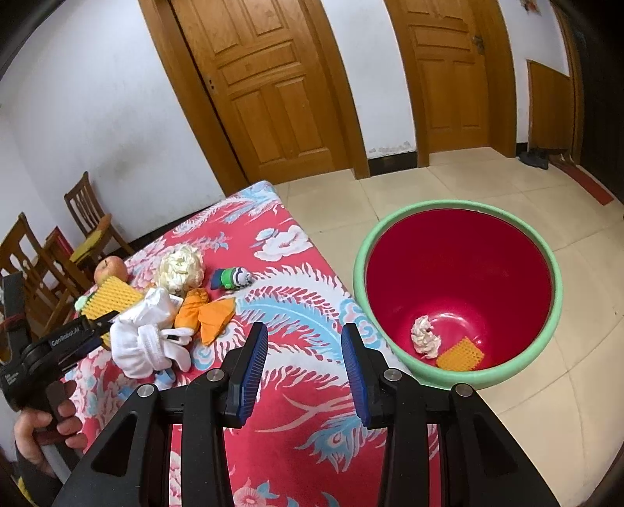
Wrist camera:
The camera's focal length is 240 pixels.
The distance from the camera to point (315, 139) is 1522 mm.
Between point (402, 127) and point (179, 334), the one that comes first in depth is point (179, 334).
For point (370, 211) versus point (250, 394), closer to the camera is point (250, 394).
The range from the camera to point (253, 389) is 83 mm.
